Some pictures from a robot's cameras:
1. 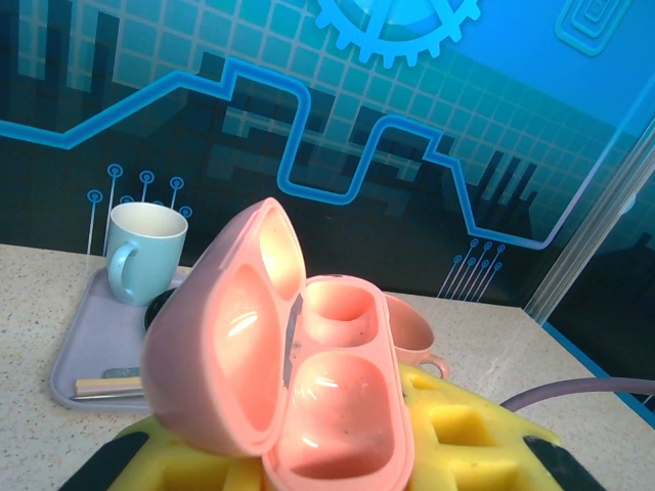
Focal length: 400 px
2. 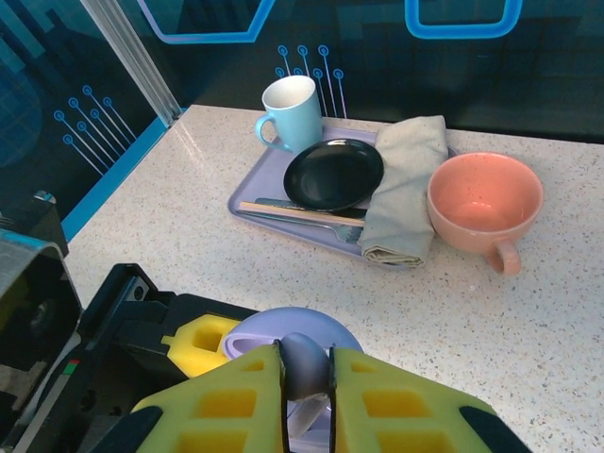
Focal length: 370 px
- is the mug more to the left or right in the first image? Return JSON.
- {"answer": "left"}
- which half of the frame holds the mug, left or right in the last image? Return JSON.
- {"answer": "right"}
